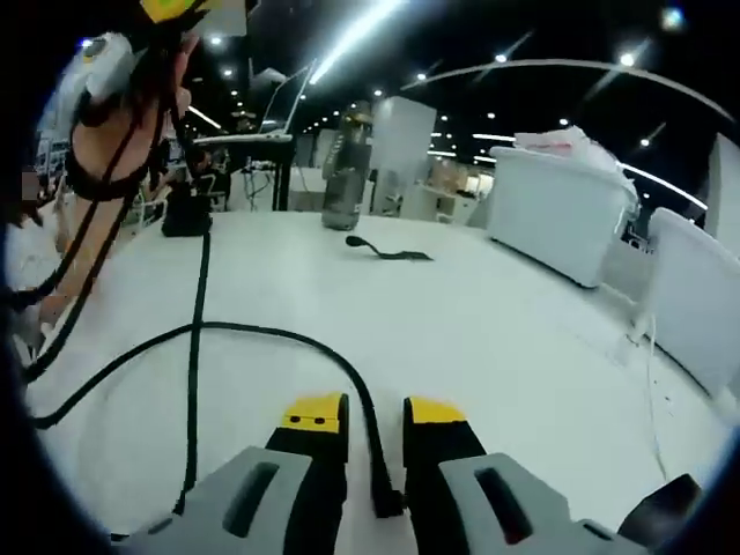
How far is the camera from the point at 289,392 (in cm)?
12.1

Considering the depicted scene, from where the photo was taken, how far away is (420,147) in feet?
15.203

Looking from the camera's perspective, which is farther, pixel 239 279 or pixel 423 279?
pixel 423 279

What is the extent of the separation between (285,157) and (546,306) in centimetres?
82.7

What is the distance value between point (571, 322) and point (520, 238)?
375 millimetres

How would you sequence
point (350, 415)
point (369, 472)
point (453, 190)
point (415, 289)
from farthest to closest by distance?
point (453, 190), point (415, 289), point (350, 415), point (369, 472)

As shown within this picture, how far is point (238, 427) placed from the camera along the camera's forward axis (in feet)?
0.295

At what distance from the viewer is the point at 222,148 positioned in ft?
1.619

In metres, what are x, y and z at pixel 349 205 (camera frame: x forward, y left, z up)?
(0.431, 0.060, 0.133)

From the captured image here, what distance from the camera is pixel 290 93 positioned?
54.5 centimetres

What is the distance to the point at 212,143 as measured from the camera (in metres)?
0.441

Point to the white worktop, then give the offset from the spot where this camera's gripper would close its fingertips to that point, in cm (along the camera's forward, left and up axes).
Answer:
[486, 313], offset (12.2, -10.3, 1.6)

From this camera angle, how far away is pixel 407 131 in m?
4.453

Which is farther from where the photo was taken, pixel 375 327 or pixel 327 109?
pixel 327 109

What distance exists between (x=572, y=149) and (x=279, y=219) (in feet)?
2.260

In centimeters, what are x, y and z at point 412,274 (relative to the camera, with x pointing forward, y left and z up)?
(31.4, -3.8, 0.4)

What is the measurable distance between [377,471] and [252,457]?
0.065 metres

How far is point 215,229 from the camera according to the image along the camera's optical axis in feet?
1.122
